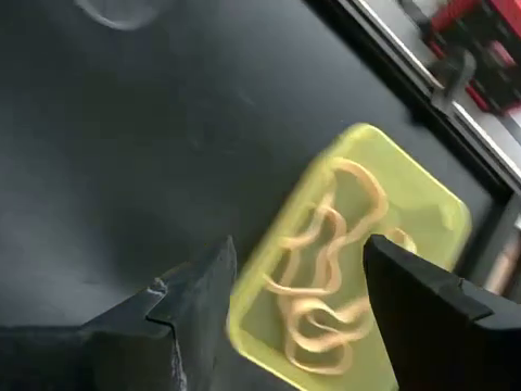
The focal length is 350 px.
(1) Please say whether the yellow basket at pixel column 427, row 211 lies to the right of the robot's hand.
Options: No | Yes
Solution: Yes
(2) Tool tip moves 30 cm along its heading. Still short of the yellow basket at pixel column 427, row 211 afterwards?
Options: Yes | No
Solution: No
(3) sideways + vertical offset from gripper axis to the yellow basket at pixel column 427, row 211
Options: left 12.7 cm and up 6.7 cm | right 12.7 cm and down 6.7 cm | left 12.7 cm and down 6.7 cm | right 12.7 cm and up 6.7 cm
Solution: right 12.7 cm and down 6.7 cm
